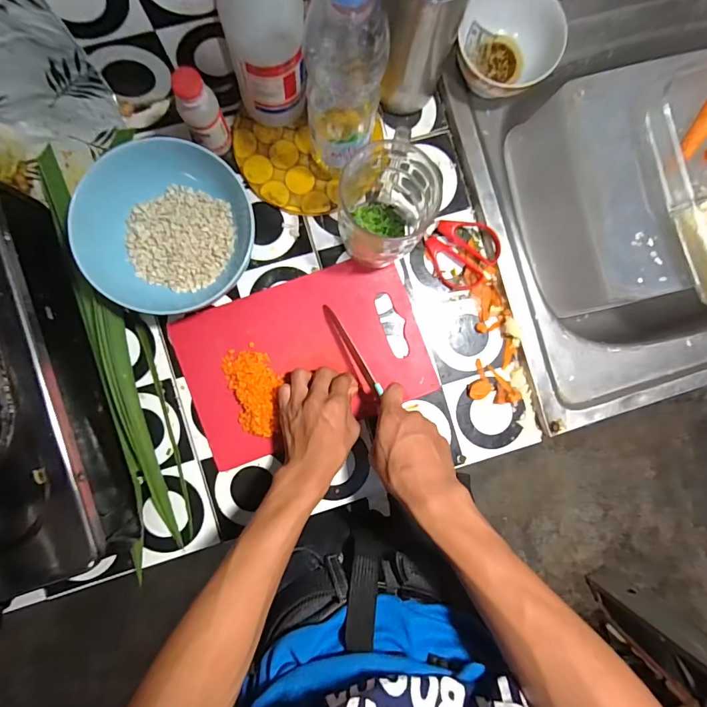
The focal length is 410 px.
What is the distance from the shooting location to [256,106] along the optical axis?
432 mm

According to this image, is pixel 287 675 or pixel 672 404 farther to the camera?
pixel 672 404

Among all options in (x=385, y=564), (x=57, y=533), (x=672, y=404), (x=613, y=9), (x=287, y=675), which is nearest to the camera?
(x=287, y=675)

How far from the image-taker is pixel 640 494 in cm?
130.0

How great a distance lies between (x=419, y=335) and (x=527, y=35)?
34.9 cm

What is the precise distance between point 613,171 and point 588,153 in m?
0.040

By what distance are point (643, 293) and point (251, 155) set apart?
48.3 centimetres

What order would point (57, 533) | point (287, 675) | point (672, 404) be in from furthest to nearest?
point (672, 404), point (57, 533), point (287, 675)

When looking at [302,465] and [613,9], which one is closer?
[302,465]

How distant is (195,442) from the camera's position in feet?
1.553

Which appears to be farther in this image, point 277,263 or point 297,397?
point 277,263

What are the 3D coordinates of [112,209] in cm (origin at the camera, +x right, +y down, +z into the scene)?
(-25.2, -15.0, 42.4)

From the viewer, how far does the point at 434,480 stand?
36.2 cm

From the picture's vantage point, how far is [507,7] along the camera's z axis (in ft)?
1.432

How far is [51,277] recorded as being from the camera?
40.9 cm

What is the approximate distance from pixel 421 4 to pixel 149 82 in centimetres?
29.8

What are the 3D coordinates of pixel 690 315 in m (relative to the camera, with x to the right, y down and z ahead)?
(0.443, -0.050, 0.534)

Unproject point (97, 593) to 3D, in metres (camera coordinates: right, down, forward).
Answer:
(-0.706, 0.662, 1.122)

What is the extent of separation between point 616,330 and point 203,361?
1.821ft

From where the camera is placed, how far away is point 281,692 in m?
0.313

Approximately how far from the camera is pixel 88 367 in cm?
42.0

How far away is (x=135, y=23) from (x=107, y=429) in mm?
392

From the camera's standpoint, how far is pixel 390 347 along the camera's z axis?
0.486 metres
